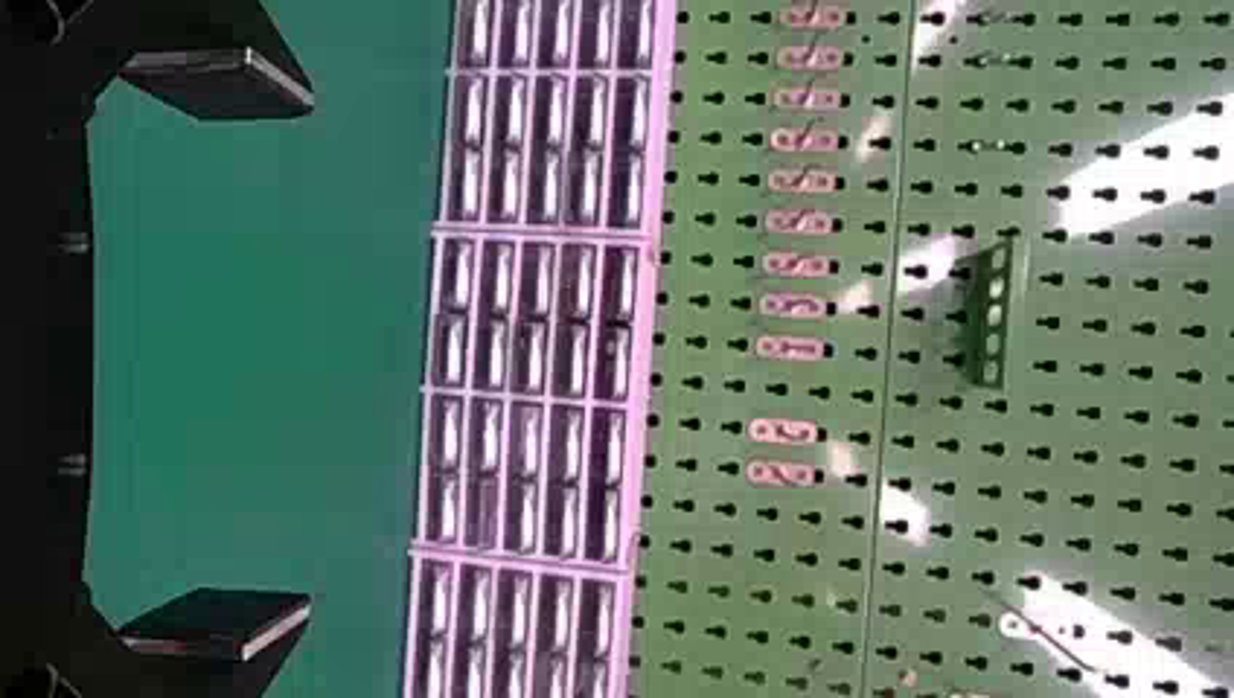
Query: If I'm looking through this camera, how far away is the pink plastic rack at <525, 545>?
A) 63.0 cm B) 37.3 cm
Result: A) 63.0 cm
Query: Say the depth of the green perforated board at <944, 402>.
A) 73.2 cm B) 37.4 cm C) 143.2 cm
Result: A) 73.2 cm
